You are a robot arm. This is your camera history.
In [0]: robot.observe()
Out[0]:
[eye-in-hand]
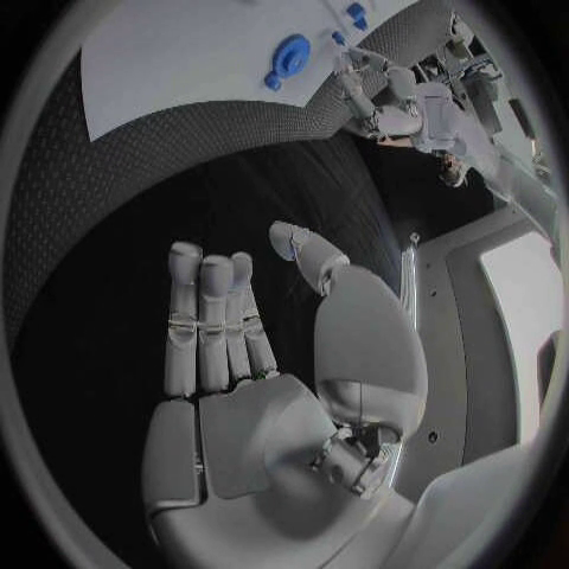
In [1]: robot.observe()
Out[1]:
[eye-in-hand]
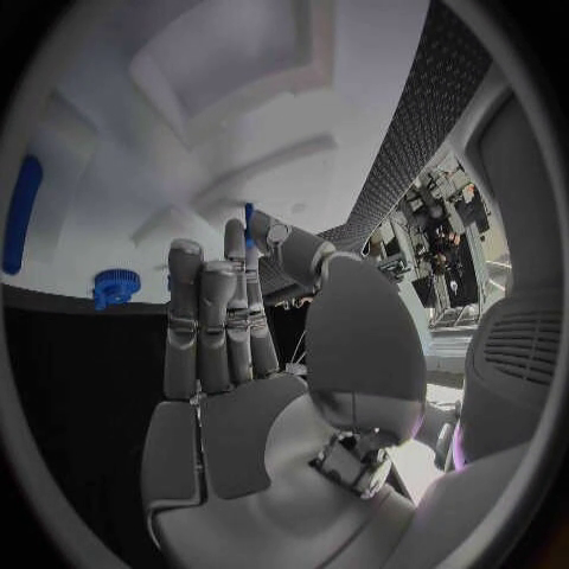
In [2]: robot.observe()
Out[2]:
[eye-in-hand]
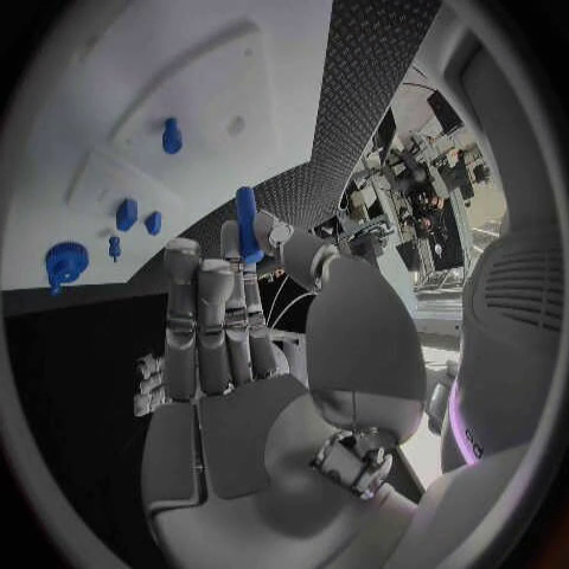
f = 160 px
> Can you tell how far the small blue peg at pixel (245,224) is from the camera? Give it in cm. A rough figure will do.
The camera is 11 cm from the small blue peg at pixel (245,224).
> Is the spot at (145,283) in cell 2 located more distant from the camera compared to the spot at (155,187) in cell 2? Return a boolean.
True
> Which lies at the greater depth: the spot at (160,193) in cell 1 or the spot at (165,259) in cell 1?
The spot at (165,259) in cell 1 is the more distant one.
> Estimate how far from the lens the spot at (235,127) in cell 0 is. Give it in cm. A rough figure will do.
22 cm or so.
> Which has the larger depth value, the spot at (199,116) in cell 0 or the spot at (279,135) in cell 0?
The spot at (279,135) in cell 0 is more distant.
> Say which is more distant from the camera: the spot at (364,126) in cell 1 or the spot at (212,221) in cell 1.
The spot at (212,221) in cell 1 is further away.
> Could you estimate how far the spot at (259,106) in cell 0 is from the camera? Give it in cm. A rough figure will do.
Depth: 21 cm.
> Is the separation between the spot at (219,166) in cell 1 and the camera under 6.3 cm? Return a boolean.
False
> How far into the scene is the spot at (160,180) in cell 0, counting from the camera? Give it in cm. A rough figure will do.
It's roughly 19 cm from the lens.
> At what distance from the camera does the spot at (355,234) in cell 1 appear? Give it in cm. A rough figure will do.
It's about 32 cm away.
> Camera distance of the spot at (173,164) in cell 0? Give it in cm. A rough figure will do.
19 cm or so.
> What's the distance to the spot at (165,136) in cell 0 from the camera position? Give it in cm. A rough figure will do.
14 cm or so.
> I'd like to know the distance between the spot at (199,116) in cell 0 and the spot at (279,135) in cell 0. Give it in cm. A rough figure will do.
Roughly 26 cm in a straight line.
